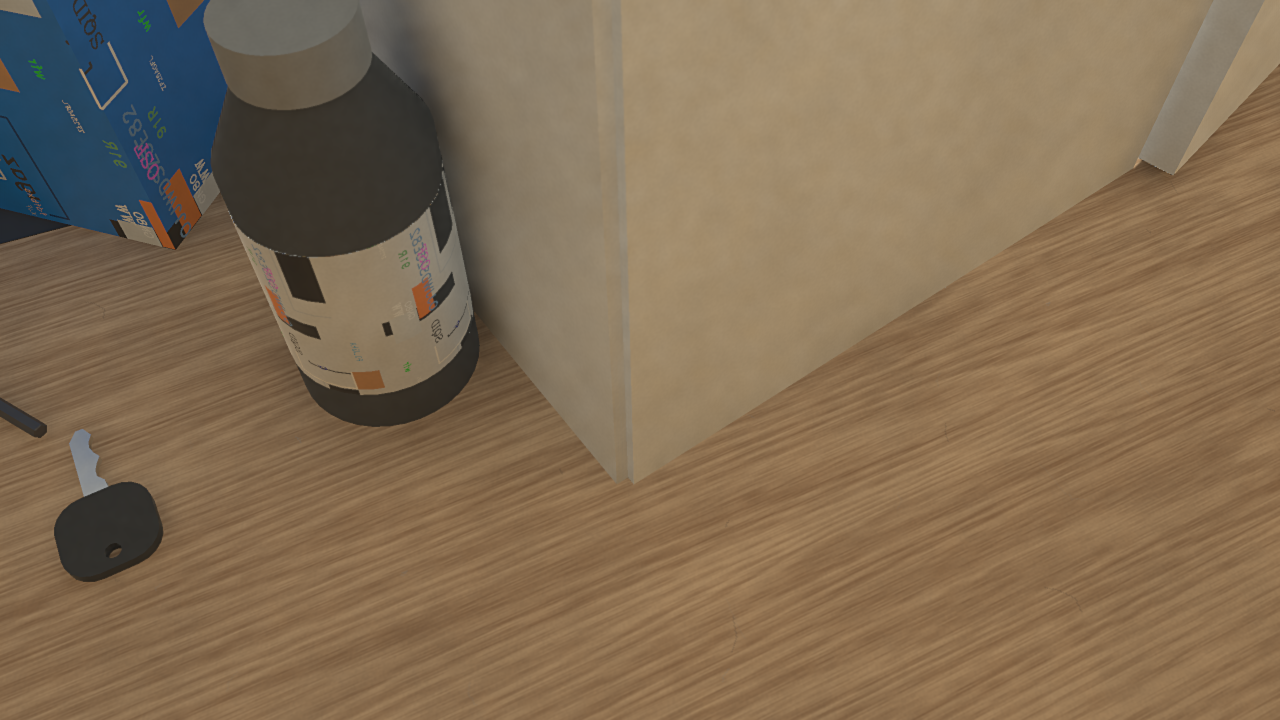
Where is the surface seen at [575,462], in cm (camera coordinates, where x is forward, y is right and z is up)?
(28.0, -1.7, -2.7)

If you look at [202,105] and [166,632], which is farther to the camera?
[202,105]

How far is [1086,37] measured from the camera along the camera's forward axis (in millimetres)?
264

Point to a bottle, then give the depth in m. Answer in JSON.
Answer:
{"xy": [342, 209], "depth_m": 0.226}

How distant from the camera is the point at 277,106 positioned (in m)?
0.21

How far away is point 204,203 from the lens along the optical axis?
1.095 feet

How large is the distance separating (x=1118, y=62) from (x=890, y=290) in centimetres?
8.4

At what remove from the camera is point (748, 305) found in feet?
0.82

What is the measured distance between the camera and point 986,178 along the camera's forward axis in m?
0.28

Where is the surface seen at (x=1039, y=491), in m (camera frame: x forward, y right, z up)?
(0.274, 0.101, -0.033)

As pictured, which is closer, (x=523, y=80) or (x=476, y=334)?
(x=523, y=80)

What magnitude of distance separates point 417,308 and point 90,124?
111mm

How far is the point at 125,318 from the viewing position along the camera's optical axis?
311mm

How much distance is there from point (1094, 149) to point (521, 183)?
182mm

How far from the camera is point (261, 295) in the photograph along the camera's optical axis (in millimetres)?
316

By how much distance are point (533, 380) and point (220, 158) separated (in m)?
0.10

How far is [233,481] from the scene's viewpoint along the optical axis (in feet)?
0.91

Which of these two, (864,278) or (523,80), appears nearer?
(523,80)
